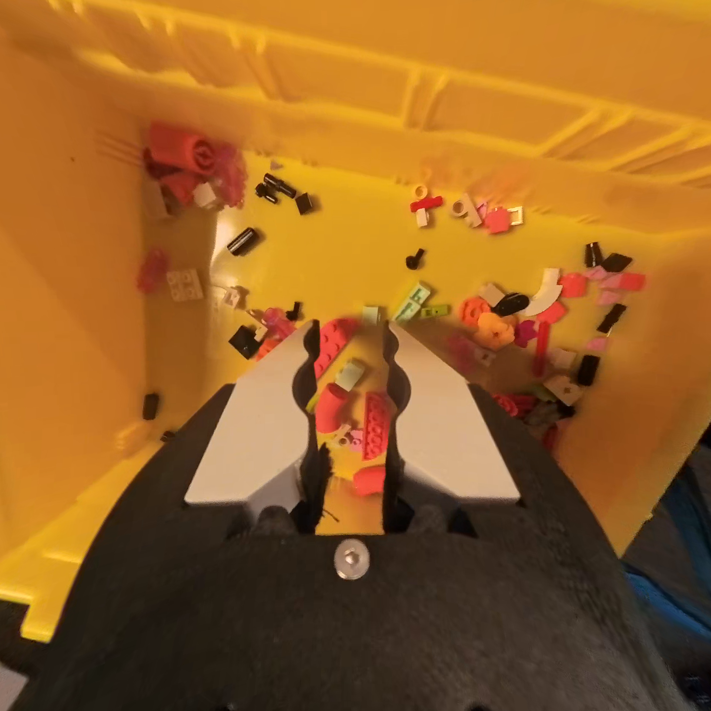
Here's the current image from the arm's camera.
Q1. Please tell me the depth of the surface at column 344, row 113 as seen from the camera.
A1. Roughly 9.9 cm.

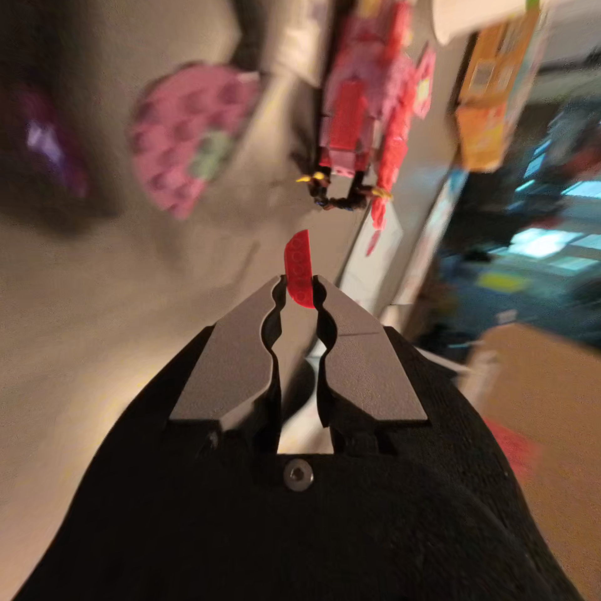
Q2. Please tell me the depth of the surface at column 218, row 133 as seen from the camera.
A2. Roughly 7.4 cm.

